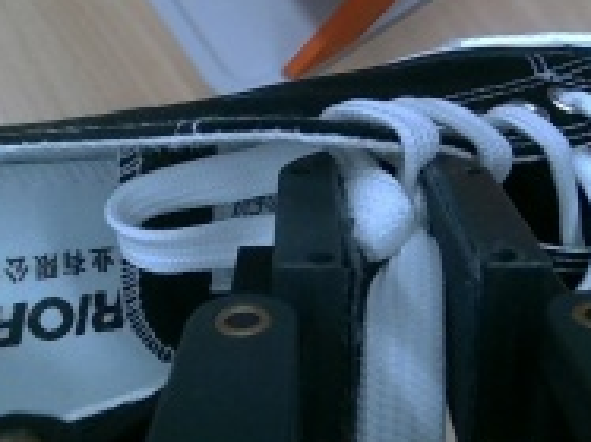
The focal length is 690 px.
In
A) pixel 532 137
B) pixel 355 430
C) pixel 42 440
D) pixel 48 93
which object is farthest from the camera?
pixel 48 93

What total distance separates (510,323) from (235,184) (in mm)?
66

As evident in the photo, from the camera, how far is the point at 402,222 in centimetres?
9.3

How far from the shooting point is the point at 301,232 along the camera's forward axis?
0.08 metres

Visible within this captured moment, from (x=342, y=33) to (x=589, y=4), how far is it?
0.463ft

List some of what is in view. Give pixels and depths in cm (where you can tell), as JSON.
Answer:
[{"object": "shoe", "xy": [175, 254], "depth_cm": 12.6}, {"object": "white laces", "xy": [396, 254]}]

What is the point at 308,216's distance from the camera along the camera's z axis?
87 millimetres

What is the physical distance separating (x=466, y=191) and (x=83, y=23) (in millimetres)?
268

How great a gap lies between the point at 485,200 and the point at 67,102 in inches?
10.14

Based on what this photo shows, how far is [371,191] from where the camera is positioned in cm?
10.1

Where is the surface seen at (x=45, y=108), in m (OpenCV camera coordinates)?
(-0.111, -0.050, 0.307)

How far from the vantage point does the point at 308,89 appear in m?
0.14

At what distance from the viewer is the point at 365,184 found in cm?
10.4

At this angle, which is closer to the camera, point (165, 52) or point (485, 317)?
point (485, 317)

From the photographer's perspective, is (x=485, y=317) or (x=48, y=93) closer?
(x=485, y=317)

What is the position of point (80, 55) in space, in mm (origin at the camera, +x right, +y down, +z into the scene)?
(-98, -76, 312)

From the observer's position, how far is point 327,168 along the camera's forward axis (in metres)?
0.11

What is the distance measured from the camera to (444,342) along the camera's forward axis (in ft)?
0.28
